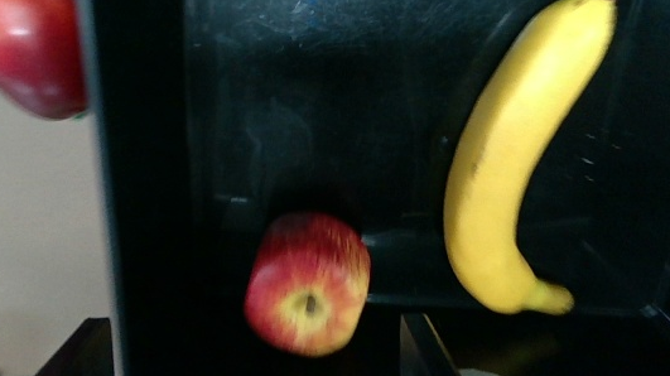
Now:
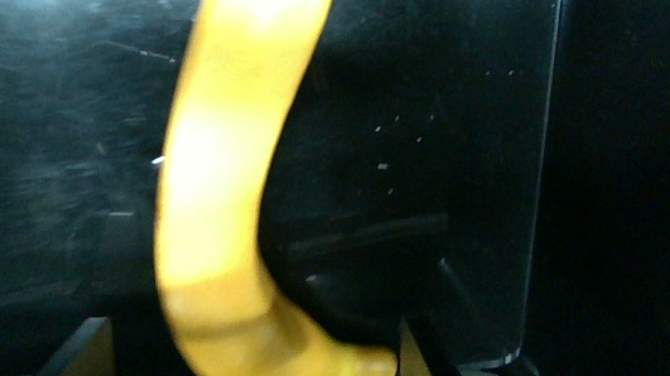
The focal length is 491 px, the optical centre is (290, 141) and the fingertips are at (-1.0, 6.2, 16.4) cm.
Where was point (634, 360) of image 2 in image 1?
out of view
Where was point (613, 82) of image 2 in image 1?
out of view
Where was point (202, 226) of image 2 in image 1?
[498, 181]
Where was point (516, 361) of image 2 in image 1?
[649, 312]
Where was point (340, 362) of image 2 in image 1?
[537, 289]
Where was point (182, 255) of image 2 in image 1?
[482, 196]
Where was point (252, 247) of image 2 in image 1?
[518, 200]
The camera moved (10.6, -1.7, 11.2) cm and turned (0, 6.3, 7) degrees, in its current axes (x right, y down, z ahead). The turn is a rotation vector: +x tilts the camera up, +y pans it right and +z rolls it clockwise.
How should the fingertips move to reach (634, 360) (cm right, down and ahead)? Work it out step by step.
Same point in image 1: out of view, so can't triangulate
Depth ≈ 16.1 cm
Right of the camera ≈ 11.4 cm
Down from the camera ≈ 7.3 cm
Offset = (right, down, depth) − fingertips = (11.4, 7.3, 16.1) − (-1.0, 6.2, 16.4) = (12.4, 1.1, -0.3) cm
Would closing now pinch that exact spot? no
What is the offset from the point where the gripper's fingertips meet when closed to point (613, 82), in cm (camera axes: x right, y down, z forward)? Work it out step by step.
Same point in image 1: out of view, so can't triangulate
Depth ≈ 16.0 cm
Right of the camera ≈ 10.7 cm
Down from the camera ≈ -2.0 cm
Offset = (right, down, depth) − fingertips = (10.7, -2.0, 16.0) − (-1.0, 6.2, 16.4) = (11.7, -8.2, -0.4) cm
Would closing now pinch that exact spot? no
